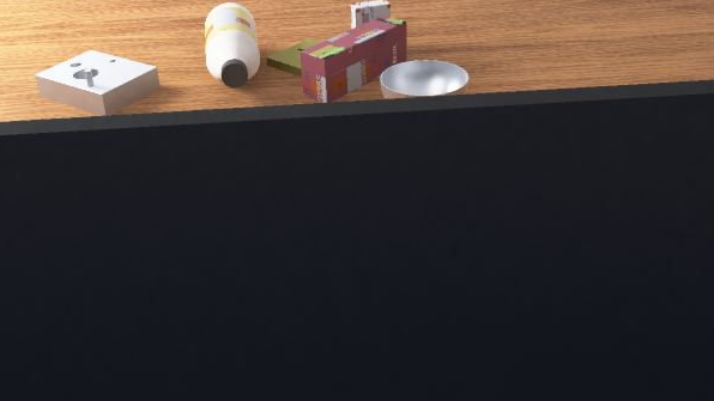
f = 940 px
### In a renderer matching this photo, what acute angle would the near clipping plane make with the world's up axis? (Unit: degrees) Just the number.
31

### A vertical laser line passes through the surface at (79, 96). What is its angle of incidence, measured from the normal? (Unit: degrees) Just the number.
90

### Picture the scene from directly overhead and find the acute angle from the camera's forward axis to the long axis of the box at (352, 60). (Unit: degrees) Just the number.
43

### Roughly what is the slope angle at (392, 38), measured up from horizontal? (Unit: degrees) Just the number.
90

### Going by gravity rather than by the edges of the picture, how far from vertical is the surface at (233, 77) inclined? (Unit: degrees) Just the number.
0

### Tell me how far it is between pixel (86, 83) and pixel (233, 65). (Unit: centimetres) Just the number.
16.9

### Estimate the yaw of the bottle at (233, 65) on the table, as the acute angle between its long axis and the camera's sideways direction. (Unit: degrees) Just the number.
81

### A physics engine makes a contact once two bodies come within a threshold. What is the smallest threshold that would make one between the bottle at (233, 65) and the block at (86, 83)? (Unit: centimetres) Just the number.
5.7

